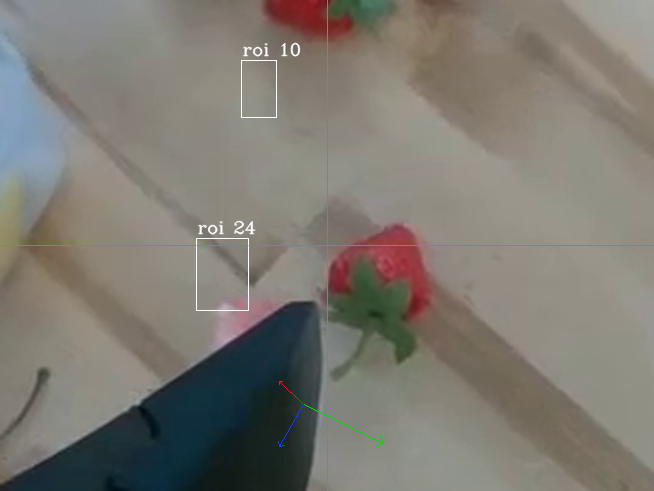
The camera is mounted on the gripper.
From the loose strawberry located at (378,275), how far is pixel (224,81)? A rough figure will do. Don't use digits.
Four inches
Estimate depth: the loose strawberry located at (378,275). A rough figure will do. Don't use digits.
Nine inches
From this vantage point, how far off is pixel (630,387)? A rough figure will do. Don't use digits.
Ten inches
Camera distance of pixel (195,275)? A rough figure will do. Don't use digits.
Eleven inches
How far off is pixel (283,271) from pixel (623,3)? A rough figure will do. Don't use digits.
Six inches
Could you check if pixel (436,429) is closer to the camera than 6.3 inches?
No
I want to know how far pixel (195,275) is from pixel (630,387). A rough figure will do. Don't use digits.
Six inches
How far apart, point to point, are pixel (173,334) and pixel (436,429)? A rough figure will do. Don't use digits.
Four inches
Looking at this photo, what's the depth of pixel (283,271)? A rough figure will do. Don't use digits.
Eleven inches
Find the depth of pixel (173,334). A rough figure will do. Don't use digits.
Eleven inches
